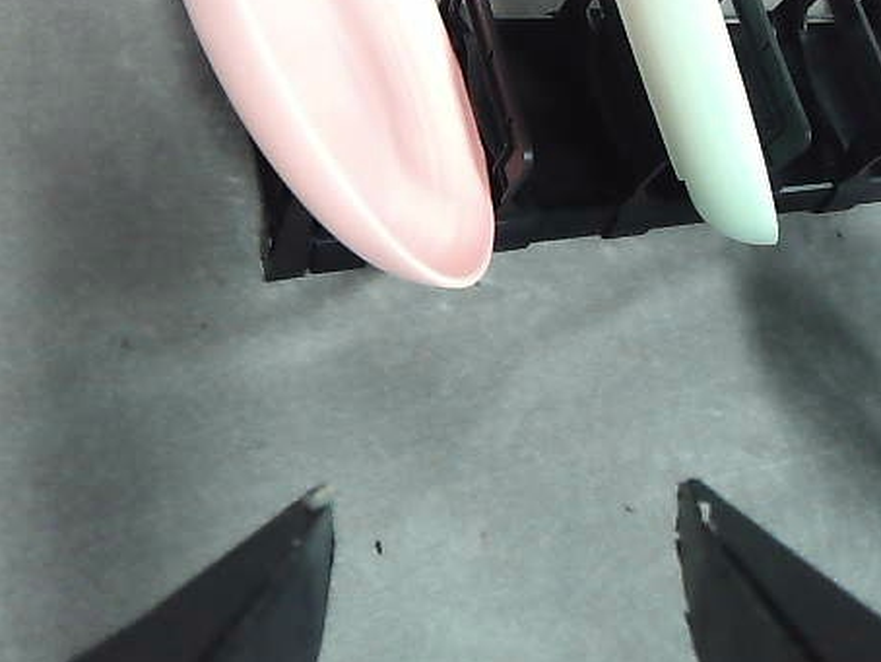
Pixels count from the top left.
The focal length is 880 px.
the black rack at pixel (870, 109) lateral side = right
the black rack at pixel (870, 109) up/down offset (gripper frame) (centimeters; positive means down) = -0.4
